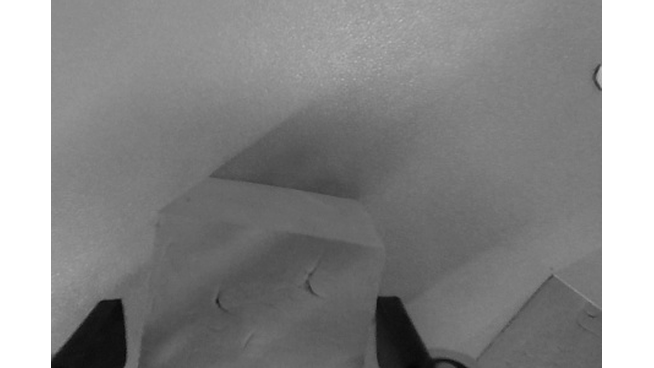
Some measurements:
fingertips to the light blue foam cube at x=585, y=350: 103 millimetres
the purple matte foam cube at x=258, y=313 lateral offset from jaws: right by 4 millimetres
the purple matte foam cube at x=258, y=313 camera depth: 123 millimetres
